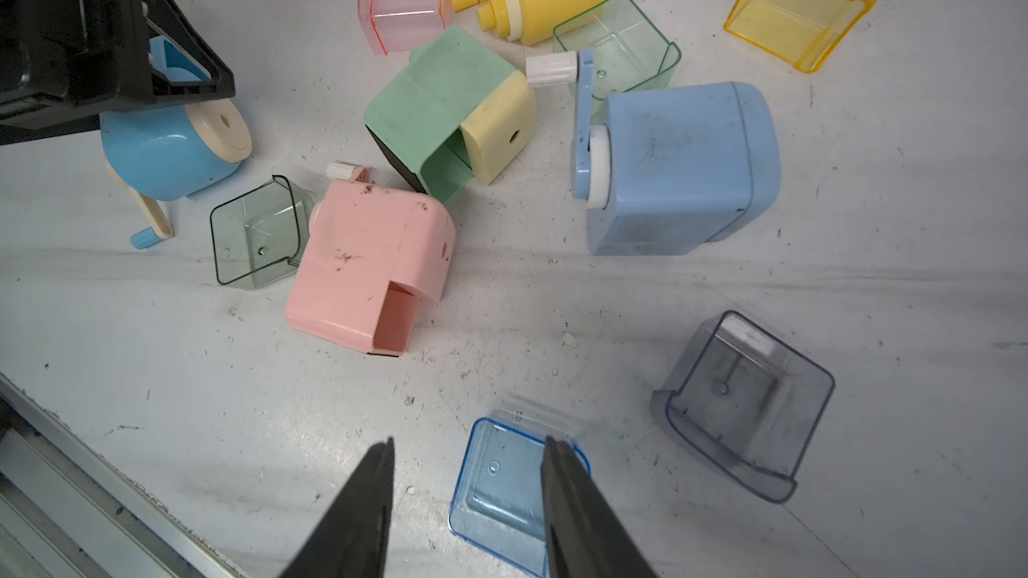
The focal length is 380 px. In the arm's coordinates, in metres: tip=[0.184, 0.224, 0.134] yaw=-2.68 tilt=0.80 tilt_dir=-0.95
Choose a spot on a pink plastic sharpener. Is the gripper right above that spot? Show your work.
Pink plastic sharpener: pixel (380, 247)
Where the gripper would land: (505, 420)
Error right in the image ≈ -0.056 m
Error up in the image ≈ 0.075 m
Image right, in the arm's axes = (cos(yaw), sin(yaw)) = (cos(-2.68), sin(-2.68)) = (-0.895, -0.445)
Image up, in the arm's axes = (-sin(yaw), cos(yaw)) = (0.445, -0.895)
Move = error right × image right + error up × image up = -0.056 × (-0.895, -0.445) + 0.075 × (0.445, -0.895) = (0.083, -0.042) m
New position = tip + move = (0.184, 0.224) + (0.083, -0.042) = (0.267, 0.182) m
Length of the move = √(0.083² + (-0.042)²) = 0.093 m
Lined up (within 0.02 m)? 0.093 ≥ 0.02, so no
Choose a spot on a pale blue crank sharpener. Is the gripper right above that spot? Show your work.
Pale blue crank sharpener: pixel (674, 167)
Where the gripper would land: (505, 420)
Error right in the image ≈ 0.073 m
Error up in the image ≈ 0.093 m
Image right, in the arm's axes = (cos(yaw), sin(yaw)) = (cos(-2.68), sin(-2.68)) = (-0.895, -0.445)
Image up, in the arm's axes = (-sin(yaw), cos(yaw)) = (0.445, -0.895)
Move = error right × image right + error up × image up = 0.073 × (-0.895, -0.445) + 0.093 × (0.445, -0.895) = (-0.024, -0.116) m
New position = tip + move = (0.184, 0.224) + (-0.024, -0.116) = (0.160, 0.108) m
Length of the move = √((-0.024)² + (-0.116)²) = 0.118 m
Lined up (within 0.02 m)? 0.118 ≥ 0.02, so no
